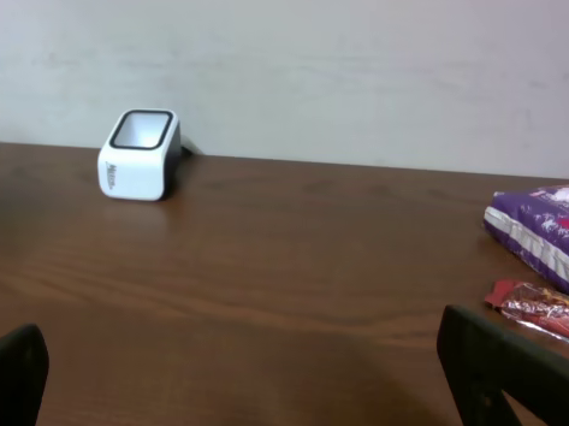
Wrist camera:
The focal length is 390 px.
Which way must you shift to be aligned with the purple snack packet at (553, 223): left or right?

right

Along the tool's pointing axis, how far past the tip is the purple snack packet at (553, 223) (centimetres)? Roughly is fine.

That'd be 25 cm.

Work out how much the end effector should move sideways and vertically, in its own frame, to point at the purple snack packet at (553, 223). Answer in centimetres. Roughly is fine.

Move 30 cm to the right and 9 cm down.

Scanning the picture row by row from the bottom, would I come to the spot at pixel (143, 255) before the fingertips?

No.

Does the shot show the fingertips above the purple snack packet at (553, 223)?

No.

